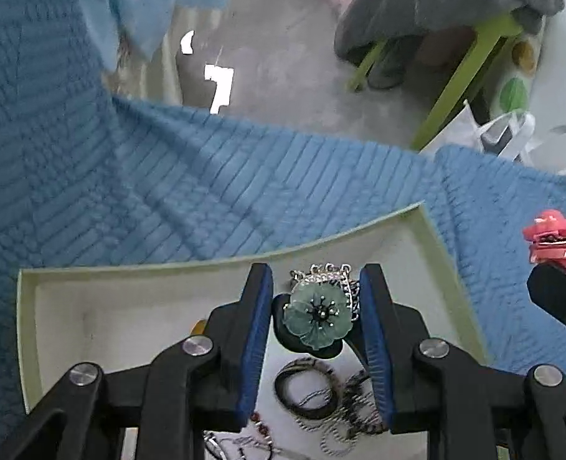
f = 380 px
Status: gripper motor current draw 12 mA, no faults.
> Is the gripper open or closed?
Mostly closed, with a small gap
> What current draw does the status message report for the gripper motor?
The gripper motor is drawing 12 mA.
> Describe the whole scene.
Black gripper fingers are over a pale, open box that holds bracelets, chains and other small jewelry-like items, with a green flower-shaped piece between the fingertips. The box rests on a blue quilted cover. Behind it are a grey floor, some green legs of a piece of furniture and a whitish bag.
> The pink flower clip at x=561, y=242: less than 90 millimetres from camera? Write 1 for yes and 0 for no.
0
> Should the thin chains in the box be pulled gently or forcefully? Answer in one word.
Gently
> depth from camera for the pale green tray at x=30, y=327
164 millimetres
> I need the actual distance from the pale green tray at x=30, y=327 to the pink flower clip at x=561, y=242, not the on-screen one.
245 millimetres
